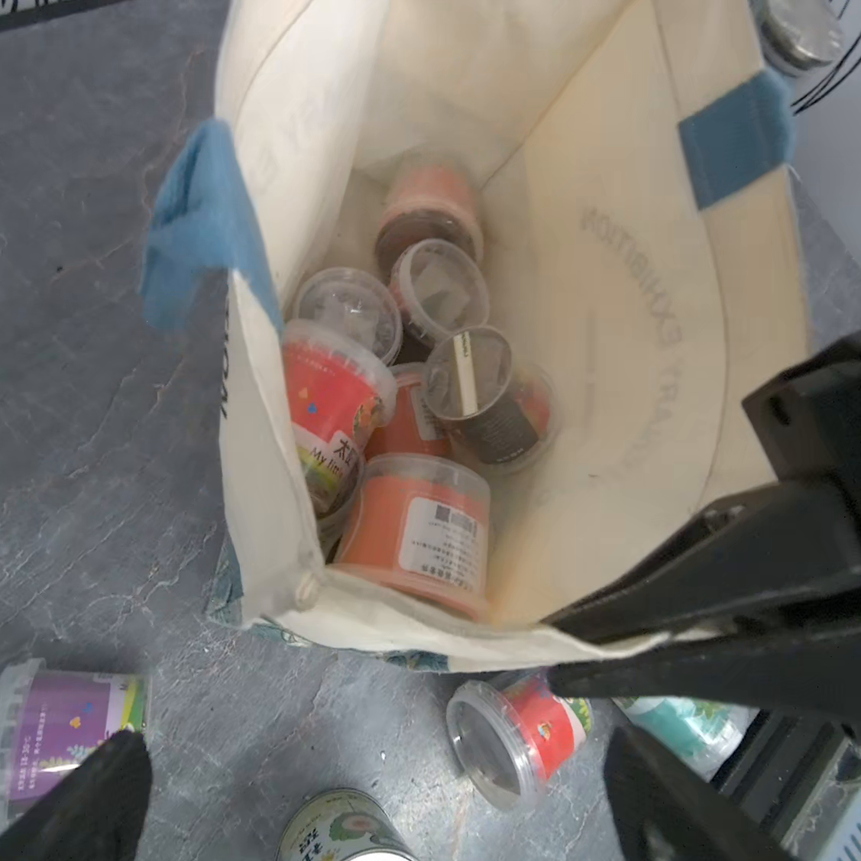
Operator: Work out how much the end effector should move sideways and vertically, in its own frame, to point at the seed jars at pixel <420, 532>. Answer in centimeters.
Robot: right by 1.9; down by 3.5
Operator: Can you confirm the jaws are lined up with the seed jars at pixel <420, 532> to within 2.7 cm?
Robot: no
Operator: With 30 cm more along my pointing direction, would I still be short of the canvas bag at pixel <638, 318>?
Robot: no
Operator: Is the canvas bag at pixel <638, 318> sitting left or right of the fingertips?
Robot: right
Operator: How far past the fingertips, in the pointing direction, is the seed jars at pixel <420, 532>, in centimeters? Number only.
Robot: 11.9
